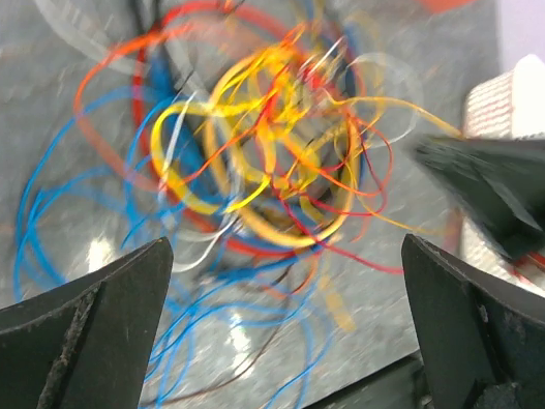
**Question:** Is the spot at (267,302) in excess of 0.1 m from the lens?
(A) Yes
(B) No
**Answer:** A

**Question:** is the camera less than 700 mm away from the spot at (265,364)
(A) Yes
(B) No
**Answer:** A

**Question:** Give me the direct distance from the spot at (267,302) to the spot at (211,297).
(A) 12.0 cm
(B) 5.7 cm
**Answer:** B

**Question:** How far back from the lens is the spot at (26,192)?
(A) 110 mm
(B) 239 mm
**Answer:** B

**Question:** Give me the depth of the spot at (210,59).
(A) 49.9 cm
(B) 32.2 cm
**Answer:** B

